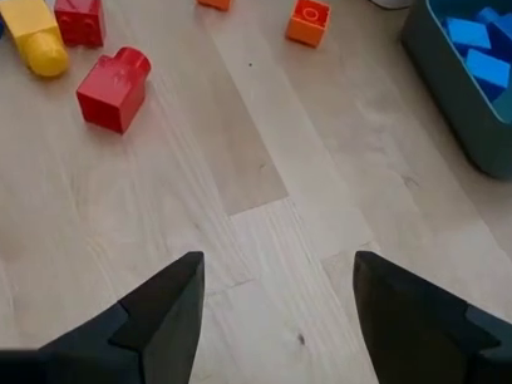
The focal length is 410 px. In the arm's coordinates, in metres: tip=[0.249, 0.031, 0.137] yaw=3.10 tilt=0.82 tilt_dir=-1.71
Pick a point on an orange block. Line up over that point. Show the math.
Orange block: pixel (309, 19)
Going straight down, the gripper lands at: (233, 339)
Error right in the image: about 0.061 m
Error up in the image: about 0.260 m
Image right, in the arm's axes = (cos(yaw), sin(yaw)) = (cos(3.10), sin(3.10)) = (-0.999, 0.042)
Image up, in the arm's axes = (-sin(yaw), cos(yaw)) = (-0.042, -0.999)
Move = error right * image right + error up * image up = 0.061 * (-0.999, 0.042) + 0.260 * (-0.042, -0.999) = (-0.072, -0.257) m
Target = tip + move = (0.249, 0.031) + (-0.072, -0.257) = (0.177, -0.226) m
Length of the move = sqrt((-0.072)^2 + (-0.257)^2) = 0.267 m
Lined up before moving (within 0.02 m)? 0.267 >= 0.02, so no
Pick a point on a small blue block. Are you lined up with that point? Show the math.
Small blue block: pixel (491, 69)
Going straight down, the gripper lands at: (233, 339)
Error right in the image: about 0.213 m
Error up in the image: about 0.214 m
Image right, in the arm's axes = (cos(yaw), sin(yaw)) = (cos(3.10), sin(3.10)) = (-0.999, 0.042)
Image up, in the arm's axes = (-sin(yaw), cos(yaw)) = (-0.042, -0.999)
Move = error right * image right + error up * image up = 0.213 * (-0.999, 0.042) + 0.214 * (-0.042, -0.999) = (-0.222, -0.205) m
Target = tip + move = (0.249, 0.031) + (-0.222, -0.205) = (0.027, -0.174) m
Length of the move = sqrt((-0.222)^2 + (-0.205)^2) = 0.302 m
Lined up (within 0.02 m)? 0.302 >= 0.02, so no
